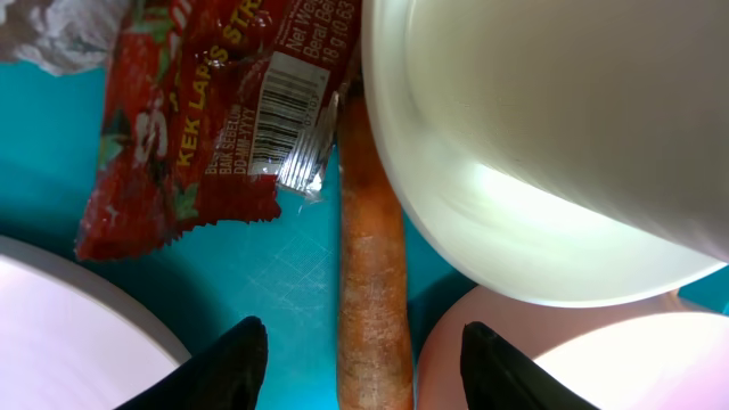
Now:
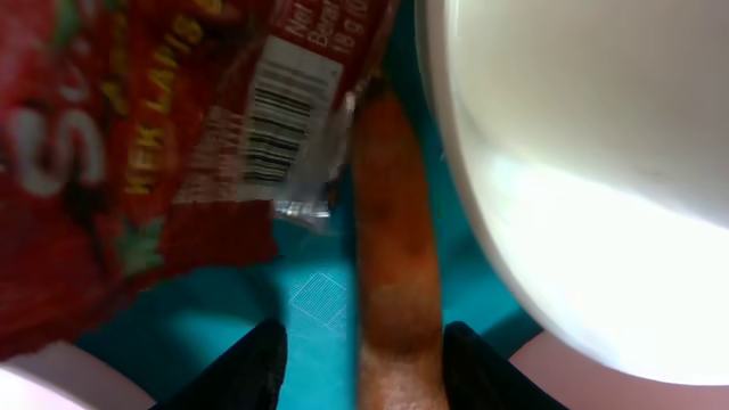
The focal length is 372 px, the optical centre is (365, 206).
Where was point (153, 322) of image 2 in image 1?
[169, 267]
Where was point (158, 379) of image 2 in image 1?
[171, 314]
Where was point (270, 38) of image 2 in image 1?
[275, 53]
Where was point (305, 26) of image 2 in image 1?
[301, 43]
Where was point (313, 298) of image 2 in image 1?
[297, 254]
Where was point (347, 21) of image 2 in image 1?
[333, 38]
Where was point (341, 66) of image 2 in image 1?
[328, 72]
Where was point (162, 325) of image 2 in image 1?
[176, 270]
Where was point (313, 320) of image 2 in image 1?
[296, 272]
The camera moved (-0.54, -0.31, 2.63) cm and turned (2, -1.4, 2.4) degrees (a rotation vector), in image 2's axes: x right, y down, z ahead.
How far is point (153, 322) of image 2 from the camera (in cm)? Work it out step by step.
Same point in image 1: (169, 267)
Lens distortion: small
Corrected for the turn = (169, 267) rotated by (-2, 1.4, -2.4) degrees = (182, 288)
Disparity in y = 288 − 322 = -34 px
Pixels from centre = 288 − 206 = 82 px
Depth = (focal length × move down − pixels from centre × move ahead) ÷ disparity = (372 × (-0.31) − 82 × 2.63) ÷ (-34) = (-115.32 − 215.66) ÷ (-34) = -330.98 ÷ (-34) = 9.7 cm
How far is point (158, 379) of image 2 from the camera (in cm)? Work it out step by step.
Same point in image 1: (171, 314)
Lens distortion: small
Corrected for the turn = (171, 314) rotated by (-2, 1.4, -2.4) degrees = (185, 335)
Disparity in y = 335 − 379 = -44 px
Pixels from centre = 335 − 206 = 129 px
Depth = (focal length × move down − pixels from centre × move ahead) ÷ disparity = (372 × (-0.31) − 129 × 2.63) ÷ (-44) = (-115.32 − 339.27) ÷ (-44) = -454.59 ÷ (-44) = 10.3 cm
